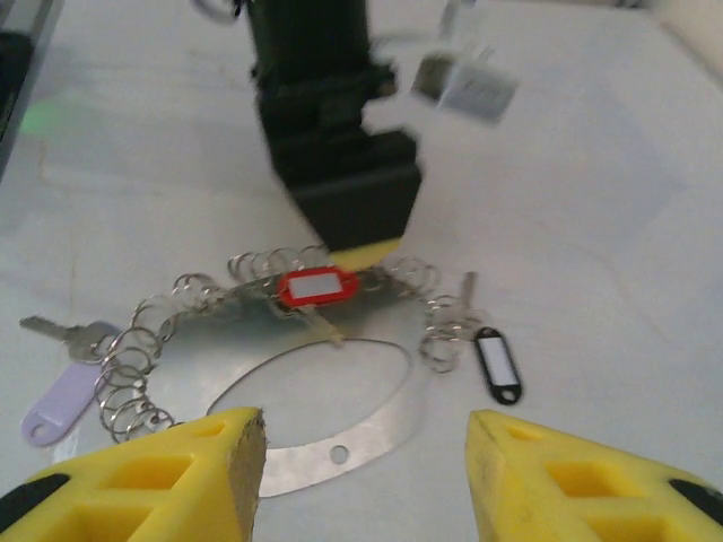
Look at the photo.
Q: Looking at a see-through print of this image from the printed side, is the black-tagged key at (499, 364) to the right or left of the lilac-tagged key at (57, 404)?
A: right
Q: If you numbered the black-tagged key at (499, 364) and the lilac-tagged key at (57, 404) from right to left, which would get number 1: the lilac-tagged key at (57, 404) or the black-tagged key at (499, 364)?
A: the black-tagged key
